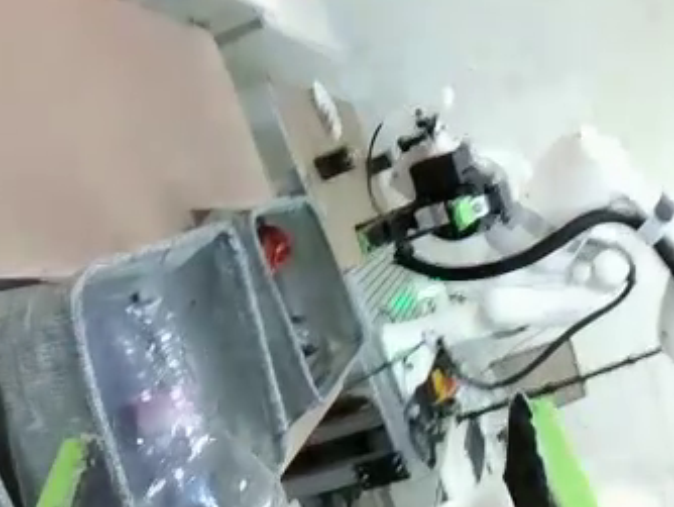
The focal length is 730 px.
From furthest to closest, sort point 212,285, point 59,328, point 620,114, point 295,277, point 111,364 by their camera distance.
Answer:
point 620,114 → point 295,277 → point 212,285 → point 111,364 → point 59,328

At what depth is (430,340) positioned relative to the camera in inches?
79.09

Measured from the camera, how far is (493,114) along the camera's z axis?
319.8cm

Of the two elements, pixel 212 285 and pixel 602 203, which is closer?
pixel 212 285

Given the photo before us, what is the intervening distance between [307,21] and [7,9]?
1.794m

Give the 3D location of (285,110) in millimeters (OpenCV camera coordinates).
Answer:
(-141, -401, 2022)

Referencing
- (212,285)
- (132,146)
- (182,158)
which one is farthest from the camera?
(182,158)

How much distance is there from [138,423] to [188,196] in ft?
1.110

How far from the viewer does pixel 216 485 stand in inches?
23.32

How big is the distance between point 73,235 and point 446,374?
188.4 centimetres

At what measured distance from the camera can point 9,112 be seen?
540mm

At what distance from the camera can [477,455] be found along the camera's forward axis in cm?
243.3

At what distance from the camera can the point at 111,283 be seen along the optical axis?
1.672 feet

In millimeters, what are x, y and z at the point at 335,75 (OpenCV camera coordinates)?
(2, -827, 3355)

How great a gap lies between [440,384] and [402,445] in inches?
12.53

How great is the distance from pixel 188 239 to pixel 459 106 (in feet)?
9.432

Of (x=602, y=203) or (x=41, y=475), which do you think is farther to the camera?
(x=602, y=203)

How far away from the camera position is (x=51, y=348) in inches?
14.05

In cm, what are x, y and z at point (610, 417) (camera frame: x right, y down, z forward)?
(132.0, 78.0, 330.2)

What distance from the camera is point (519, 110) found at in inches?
124.68

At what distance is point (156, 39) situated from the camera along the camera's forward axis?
0.877m

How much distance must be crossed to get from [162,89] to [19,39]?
10.80 inches

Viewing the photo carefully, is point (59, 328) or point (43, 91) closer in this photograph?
point (59, 328)
